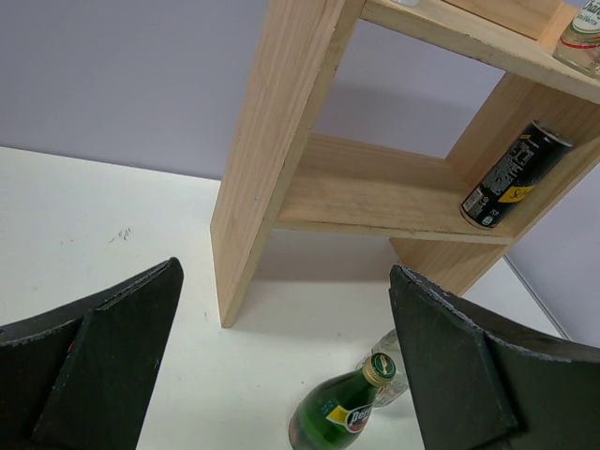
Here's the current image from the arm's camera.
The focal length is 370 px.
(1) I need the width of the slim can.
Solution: approx. 2.1 in
